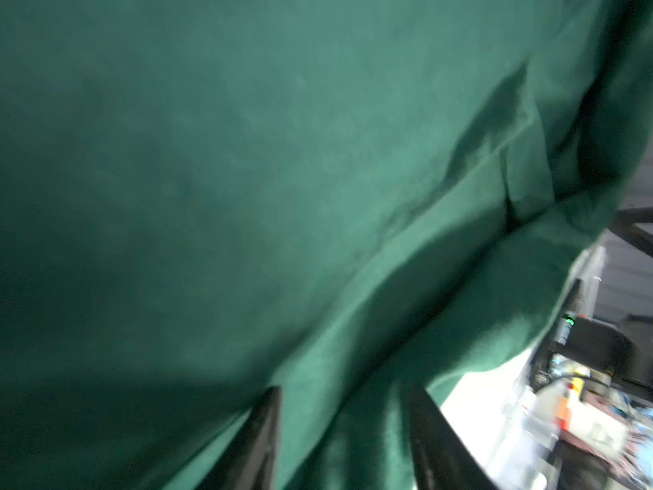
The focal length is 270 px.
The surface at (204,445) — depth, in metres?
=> Roughly 0.090 metres from the viewpoint.
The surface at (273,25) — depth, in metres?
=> Roughly 0.072 metres from the viewpoint.
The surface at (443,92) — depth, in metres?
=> Roughly 0.108 metres from the viewpoint.
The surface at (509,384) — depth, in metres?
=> Roughly 0.318 metres from the viewpoint.
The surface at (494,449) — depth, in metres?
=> Roughly 0.335 metres from the viewpoint.
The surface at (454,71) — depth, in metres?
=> Roughly 0.109 metres from the viewpoint.
